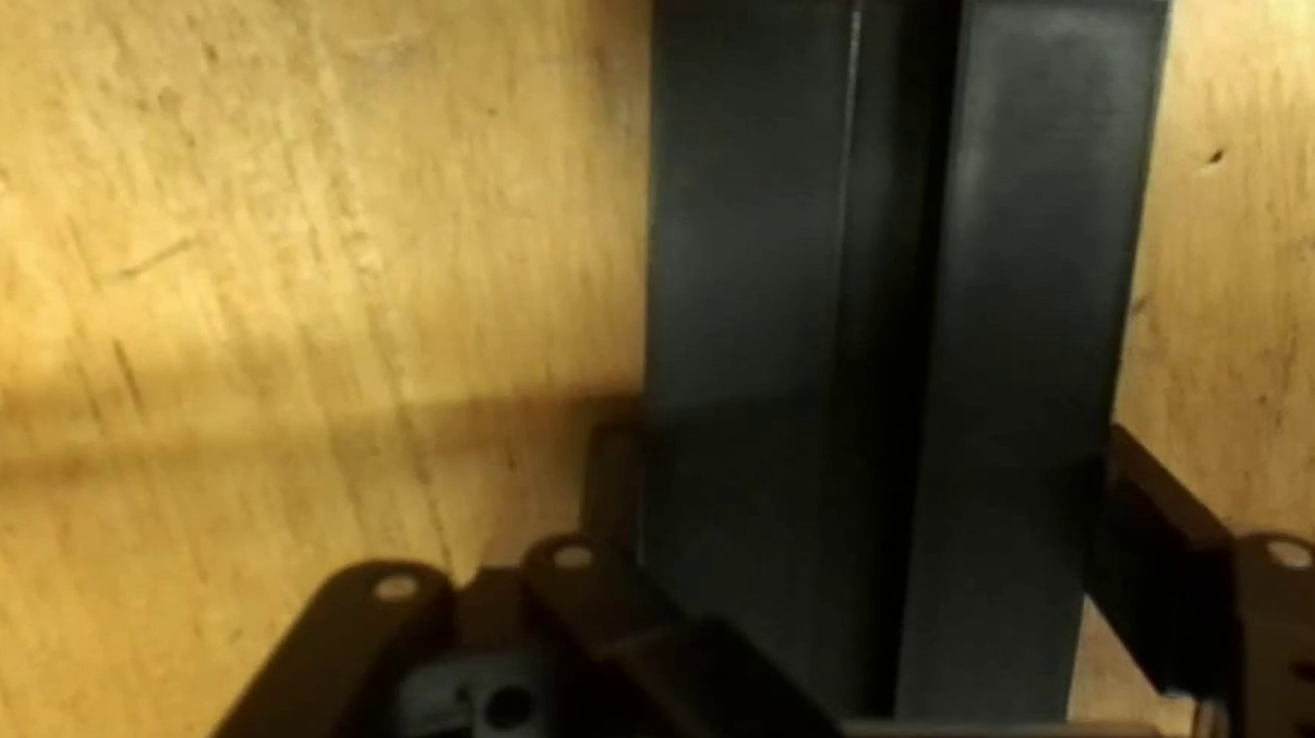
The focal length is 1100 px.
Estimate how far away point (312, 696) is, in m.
0.097
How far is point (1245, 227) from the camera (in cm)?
16.2
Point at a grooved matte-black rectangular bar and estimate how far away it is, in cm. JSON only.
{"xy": [1062, 48], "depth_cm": 13.3}
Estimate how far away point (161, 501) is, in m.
0.163
